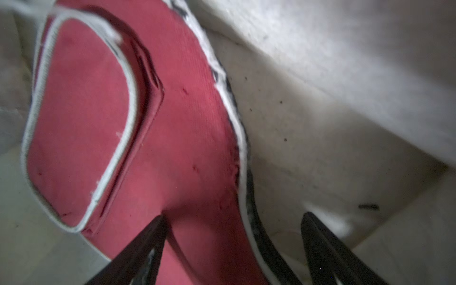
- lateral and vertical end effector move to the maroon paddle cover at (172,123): 1.3 inches left, then 2.1 inches up.
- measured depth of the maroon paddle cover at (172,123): 3.7 inches.
